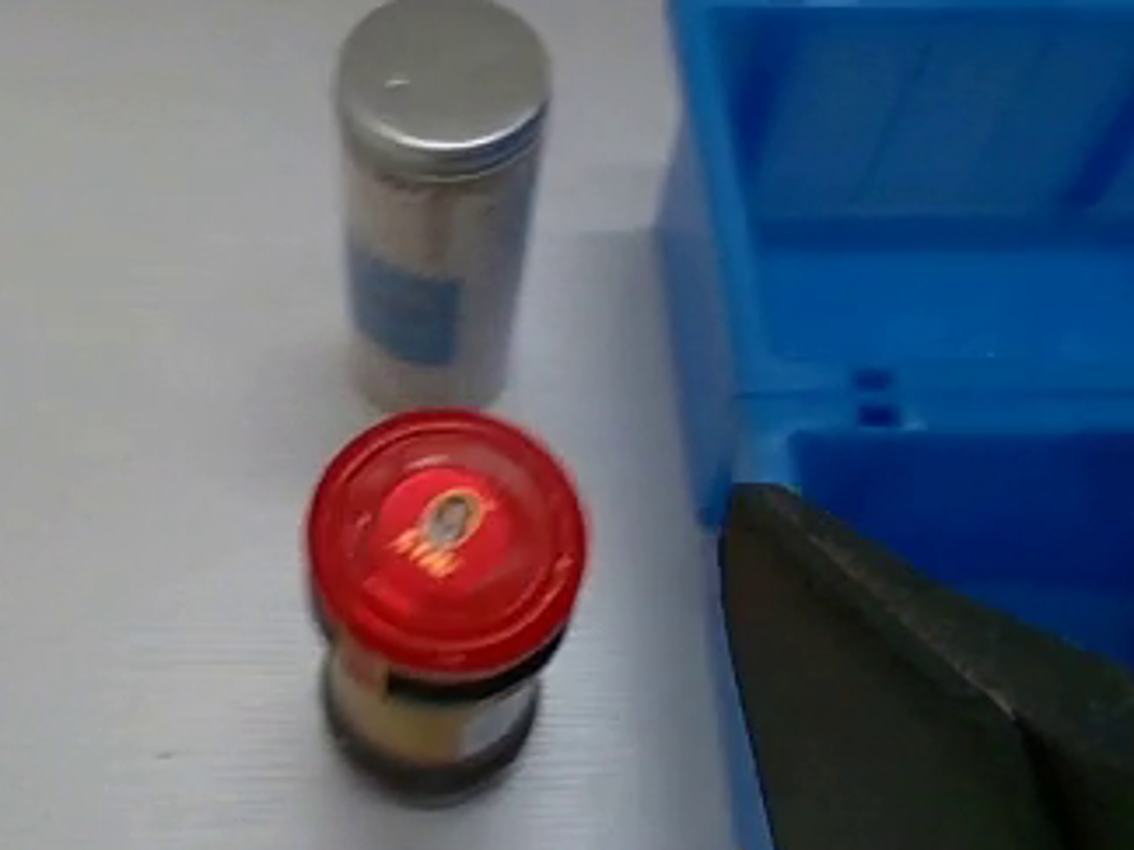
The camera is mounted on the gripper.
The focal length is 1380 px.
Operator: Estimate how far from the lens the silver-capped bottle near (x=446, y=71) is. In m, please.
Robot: about 0.371 m
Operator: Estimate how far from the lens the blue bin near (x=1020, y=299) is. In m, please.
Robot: about 0.508 m
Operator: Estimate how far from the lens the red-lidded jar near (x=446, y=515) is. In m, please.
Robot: about 0.319 m
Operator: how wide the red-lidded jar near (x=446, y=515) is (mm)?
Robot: about 59 mm
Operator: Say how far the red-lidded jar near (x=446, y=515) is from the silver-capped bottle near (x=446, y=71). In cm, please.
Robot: about 12.5 cm
